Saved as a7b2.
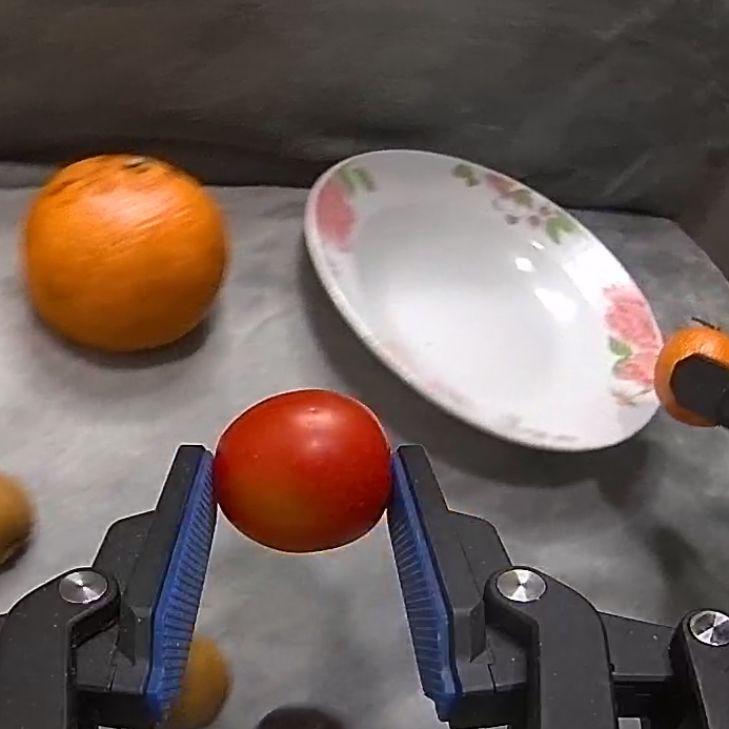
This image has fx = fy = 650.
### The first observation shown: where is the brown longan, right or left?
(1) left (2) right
(1) left

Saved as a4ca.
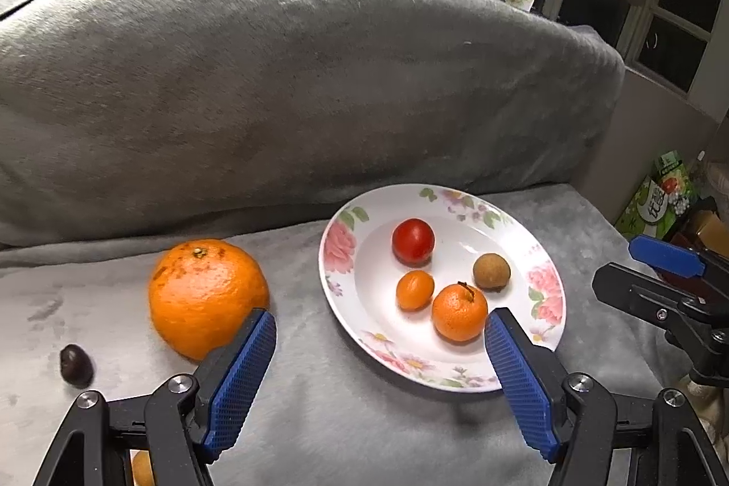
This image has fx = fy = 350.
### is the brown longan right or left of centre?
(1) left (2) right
(2) right

